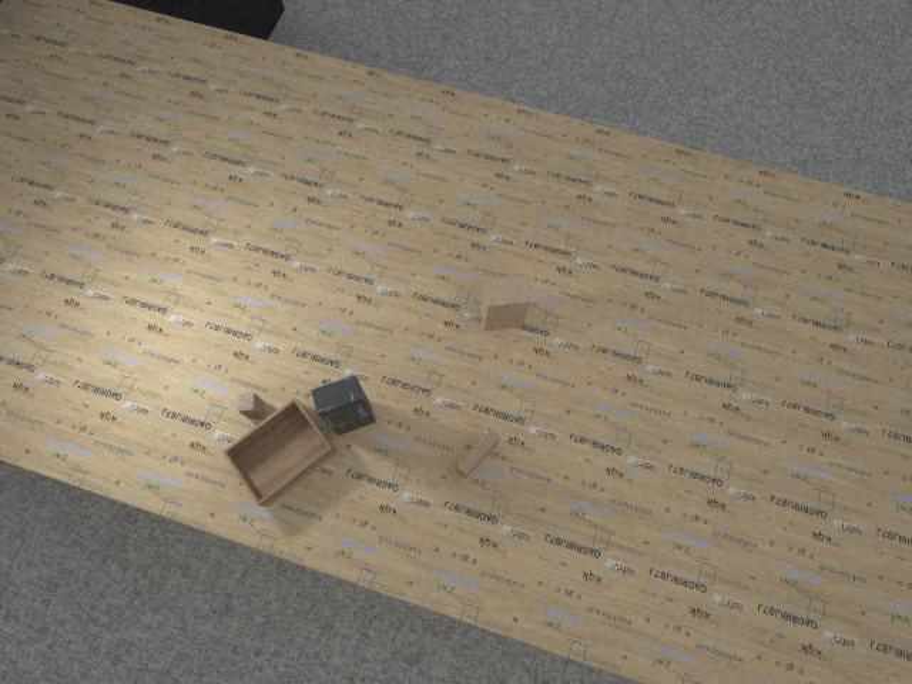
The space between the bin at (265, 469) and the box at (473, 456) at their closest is 19.2 cm.
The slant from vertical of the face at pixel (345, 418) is 0 deg.
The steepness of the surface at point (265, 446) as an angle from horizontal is 1 deg.
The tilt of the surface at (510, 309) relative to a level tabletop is 88 deg.
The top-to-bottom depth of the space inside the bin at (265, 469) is 4.2 cm.
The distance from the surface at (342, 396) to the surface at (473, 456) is 22.0 cm.
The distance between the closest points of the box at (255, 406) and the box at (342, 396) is 11.1 cm.
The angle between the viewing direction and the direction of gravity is 20 deg.
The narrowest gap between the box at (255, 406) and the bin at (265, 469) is 2.0 cm.
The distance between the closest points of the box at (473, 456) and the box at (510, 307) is 18.3 cm.
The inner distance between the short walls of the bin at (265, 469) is 12.5 cm.
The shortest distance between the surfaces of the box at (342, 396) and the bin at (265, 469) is 1.7 cm.
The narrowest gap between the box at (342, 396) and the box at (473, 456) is 15.2 cm.
